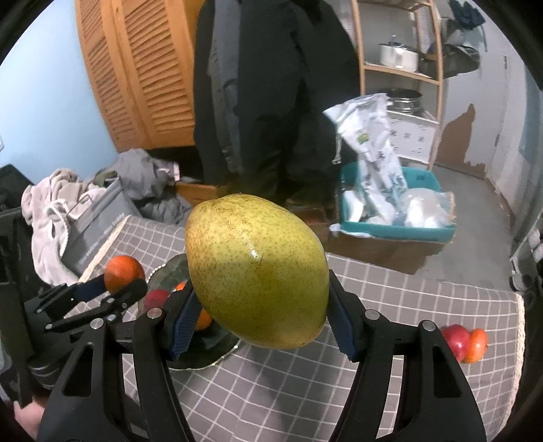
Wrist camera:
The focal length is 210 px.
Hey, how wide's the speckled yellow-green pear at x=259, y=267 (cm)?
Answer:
6.5 cm
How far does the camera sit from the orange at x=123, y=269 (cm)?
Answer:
16.1 cm
